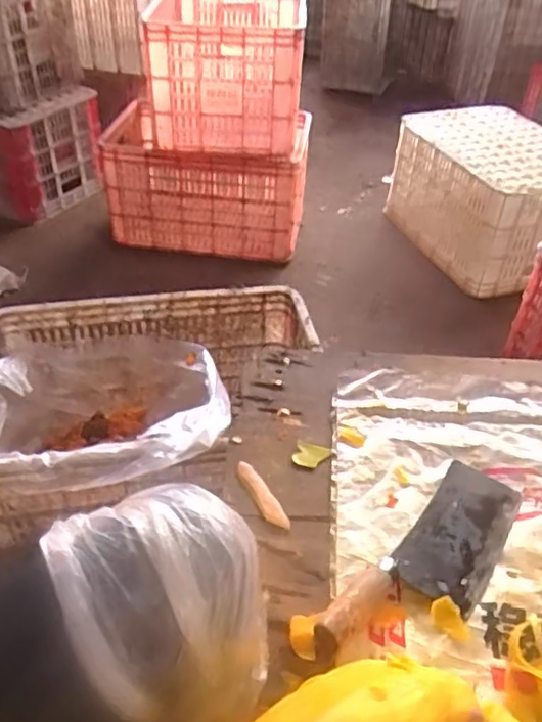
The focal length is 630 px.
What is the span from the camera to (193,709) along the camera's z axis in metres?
0.459

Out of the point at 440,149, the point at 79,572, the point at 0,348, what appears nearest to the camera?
the point at 79,572

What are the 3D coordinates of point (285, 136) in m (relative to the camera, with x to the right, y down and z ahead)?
(0.033, -0.505, 1.409)

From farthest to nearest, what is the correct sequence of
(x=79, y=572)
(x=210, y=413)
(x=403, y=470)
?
(x=210, y=413), (x=403, y=470), (x=79, y=572)

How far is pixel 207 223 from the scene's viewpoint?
1579mm

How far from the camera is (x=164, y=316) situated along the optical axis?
3.501 ft

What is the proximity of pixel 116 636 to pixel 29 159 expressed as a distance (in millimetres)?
1486

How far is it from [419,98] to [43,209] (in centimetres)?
155.9

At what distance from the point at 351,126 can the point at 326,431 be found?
5.910 ft

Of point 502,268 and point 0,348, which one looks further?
point 502,268

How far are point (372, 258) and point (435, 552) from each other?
1.275 meters

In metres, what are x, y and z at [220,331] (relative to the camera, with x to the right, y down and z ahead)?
(-0.090, -0.052, 1.108)

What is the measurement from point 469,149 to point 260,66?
2.119ft

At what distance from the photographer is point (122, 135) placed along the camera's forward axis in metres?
1.670

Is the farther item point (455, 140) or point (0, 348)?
point (455, 140)

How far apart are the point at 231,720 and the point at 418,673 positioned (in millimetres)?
156

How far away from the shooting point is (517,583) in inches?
23.08

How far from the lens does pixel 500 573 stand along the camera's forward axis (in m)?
0.593

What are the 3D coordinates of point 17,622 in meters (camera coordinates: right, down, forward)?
(-0.182, 0.188, 0.448)

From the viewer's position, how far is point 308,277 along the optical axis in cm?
162.2

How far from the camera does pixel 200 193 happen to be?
1522mm

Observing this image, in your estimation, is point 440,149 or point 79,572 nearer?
point 79,572

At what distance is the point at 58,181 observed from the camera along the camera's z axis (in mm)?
1769
